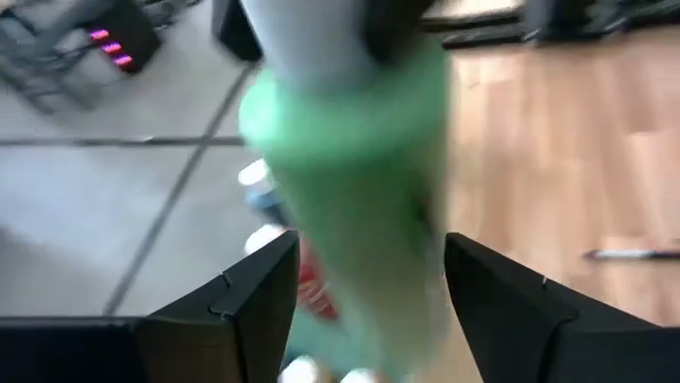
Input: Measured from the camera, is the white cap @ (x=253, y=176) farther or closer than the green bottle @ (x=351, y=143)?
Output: Farther
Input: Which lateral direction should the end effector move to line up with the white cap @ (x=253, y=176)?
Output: Left
